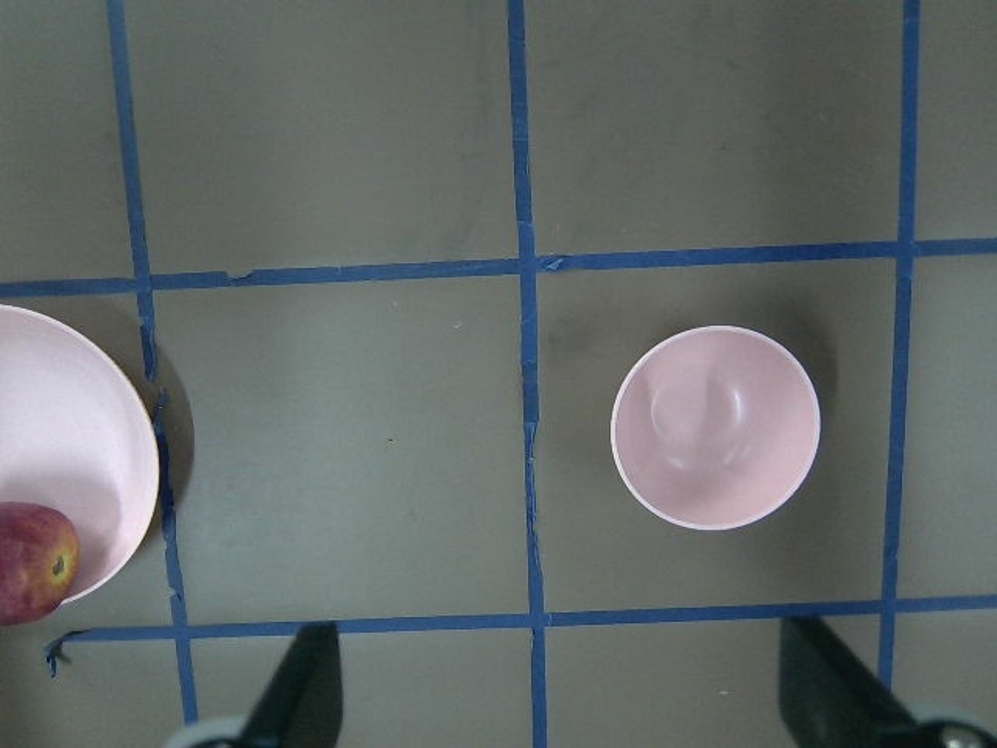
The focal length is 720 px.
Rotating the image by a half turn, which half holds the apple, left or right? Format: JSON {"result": "right"}
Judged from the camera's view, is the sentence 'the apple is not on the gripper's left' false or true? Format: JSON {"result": "false"}
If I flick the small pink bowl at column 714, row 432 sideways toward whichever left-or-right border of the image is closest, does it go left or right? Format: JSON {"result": "right"}
